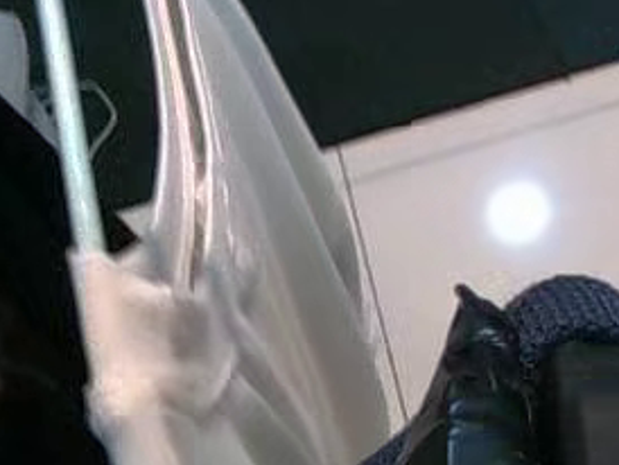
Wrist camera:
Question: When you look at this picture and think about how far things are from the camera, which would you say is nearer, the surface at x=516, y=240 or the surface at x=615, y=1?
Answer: the surface at x=516, y=240

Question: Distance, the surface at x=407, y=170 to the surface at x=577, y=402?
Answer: 112.1 centimetres

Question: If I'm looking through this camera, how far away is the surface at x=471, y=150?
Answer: 118.1 centimetres

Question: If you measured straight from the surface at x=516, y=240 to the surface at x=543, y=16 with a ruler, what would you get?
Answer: 40.2 centimetres

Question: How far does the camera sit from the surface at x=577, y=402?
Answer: 7.3 centimetres

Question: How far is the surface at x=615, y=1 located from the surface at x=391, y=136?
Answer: 38.9 centimetres

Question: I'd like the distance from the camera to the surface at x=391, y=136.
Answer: 123.0 centimetres

